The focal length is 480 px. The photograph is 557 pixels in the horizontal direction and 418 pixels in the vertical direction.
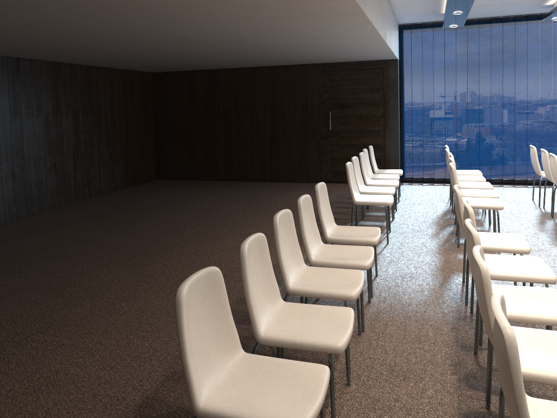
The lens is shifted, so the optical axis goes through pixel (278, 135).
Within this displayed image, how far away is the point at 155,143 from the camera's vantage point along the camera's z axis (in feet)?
36.0

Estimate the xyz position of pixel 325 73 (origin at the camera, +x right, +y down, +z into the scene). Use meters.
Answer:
(0.96, -1.25, 9.70)

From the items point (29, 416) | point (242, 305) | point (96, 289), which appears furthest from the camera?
point (96, 289)

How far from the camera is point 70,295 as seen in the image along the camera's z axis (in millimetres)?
4146

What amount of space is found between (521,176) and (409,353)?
22.9 ft

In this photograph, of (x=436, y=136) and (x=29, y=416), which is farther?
(x=436, y=136)

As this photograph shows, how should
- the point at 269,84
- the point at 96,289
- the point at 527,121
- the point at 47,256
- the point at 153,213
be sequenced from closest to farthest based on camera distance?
the point at 96,289
the point at 47,256
the point at 153,213
the point at 527,121
the point at 269,84

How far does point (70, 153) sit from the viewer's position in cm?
838

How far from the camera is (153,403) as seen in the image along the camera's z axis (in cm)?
259

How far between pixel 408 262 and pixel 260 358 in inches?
118

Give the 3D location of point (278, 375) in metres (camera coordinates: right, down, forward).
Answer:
(0.00, 1.01, 2.01)

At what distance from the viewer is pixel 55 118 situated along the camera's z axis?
26.4ft

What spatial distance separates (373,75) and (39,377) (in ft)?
25.6

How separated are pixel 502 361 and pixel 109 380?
2266 millimetres

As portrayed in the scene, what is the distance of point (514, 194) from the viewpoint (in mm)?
8147

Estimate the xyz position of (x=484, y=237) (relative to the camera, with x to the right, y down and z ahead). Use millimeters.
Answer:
(1719, 849, 3980)

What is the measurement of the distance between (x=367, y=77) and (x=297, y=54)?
2.08 metres

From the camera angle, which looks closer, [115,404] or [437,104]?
[115,404]

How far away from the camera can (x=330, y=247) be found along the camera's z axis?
378 centimetres

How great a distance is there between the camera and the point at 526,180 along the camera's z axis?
8.90 meters

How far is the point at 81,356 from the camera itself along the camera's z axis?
3110mm

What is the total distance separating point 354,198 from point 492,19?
5.38 meters

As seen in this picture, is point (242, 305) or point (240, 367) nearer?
point (240, 367)
